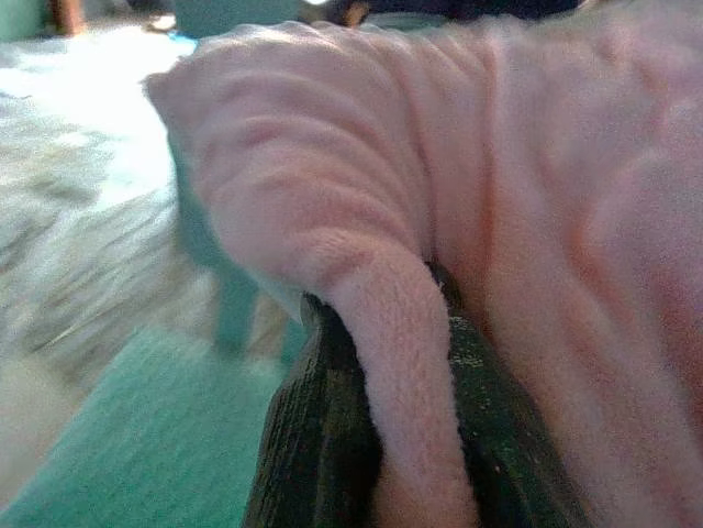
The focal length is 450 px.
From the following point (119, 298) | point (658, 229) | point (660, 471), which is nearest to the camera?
point (660, 471)

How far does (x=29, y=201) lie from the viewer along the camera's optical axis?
41.79 inches

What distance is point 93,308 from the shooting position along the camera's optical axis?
893 millimetres

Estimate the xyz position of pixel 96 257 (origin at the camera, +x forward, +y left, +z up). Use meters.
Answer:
(0.984, 0.582, 0.016)

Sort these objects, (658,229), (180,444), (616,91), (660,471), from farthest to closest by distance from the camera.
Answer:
1. (180,444)
2. (616,91)
3. (658,229)
4. (660,471)

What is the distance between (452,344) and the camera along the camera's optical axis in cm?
6.1

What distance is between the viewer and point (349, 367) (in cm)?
5.9

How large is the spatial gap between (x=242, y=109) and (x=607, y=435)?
0.326 feet

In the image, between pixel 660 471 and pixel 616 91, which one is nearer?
pixel 660 471

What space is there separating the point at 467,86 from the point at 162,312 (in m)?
0.93

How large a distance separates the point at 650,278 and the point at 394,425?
0.198ft

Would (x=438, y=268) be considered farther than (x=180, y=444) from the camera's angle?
No

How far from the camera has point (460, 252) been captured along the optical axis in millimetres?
92

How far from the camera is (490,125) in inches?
4.41

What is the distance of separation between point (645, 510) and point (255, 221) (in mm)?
75

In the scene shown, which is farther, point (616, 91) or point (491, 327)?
point (616, 91)

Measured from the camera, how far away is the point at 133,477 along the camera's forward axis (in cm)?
36.7

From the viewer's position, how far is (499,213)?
0.10m

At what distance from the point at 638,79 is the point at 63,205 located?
125.7 cm

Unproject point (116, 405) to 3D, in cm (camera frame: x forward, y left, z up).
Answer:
(40.9, 22.2, -13.0)

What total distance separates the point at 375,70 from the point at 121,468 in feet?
1.30

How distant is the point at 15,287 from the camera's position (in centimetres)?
88.7

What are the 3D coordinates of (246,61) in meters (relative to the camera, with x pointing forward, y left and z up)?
(0.116, 0.029, 0.054)
